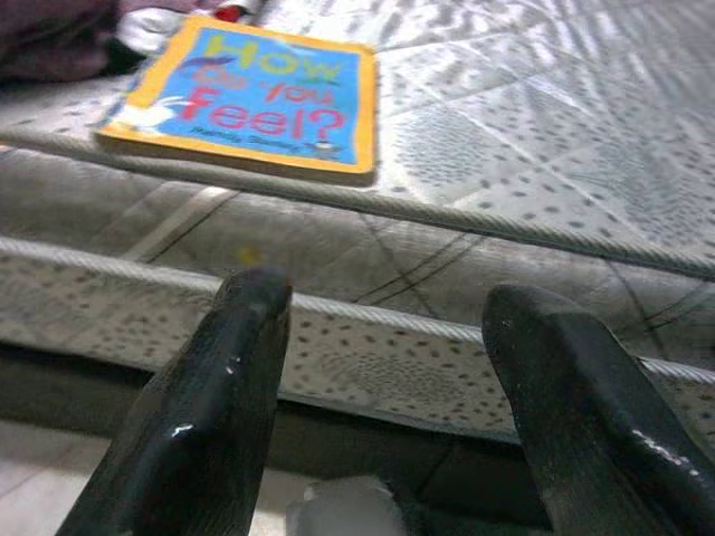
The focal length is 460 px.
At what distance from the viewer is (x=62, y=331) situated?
0.372 metres

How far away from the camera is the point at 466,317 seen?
28.7cm

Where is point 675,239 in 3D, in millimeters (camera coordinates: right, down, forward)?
(199, -20, 285)

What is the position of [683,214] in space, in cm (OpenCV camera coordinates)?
(21.6, -3.8, 30.1)

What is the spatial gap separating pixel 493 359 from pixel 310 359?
9.98 inches

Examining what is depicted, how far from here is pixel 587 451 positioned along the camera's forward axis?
0.061m

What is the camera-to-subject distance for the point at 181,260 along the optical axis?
0.965 feet

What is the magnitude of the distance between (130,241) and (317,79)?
7.40 inches

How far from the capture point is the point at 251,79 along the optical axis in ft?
1.119

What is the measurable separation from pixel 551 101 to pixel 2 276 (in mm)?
456

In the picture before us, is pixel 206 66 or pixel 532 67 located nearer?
pixel 206 66

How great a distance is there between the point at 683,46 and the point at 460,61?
0.313m

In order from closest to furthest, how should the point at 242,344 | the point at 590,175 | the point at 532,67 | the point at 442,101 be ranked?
the point at 242,344 < the point at 590,175 < the point at 442,101 < the point at 532,67

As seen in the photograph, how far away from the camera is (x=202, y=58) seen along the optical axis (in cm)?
34.9

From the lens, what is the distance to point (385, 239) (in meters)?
0.274

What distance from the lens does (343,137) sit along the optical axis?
310mm

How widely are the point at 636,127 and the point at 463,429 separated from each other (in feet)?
0.966

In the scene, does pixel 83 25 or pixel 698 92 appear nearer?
pixel 83 25

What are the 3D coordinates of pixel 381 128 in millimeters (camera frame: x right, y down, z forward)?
(15, -106, 335)

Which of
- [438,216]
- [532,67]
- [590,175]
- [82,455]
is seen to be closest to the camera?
[438,216]

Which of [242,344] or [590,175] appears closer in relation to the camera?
[242,344]

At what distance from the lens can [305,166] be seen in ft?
0.926

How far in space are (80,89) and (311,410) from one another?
316 mm
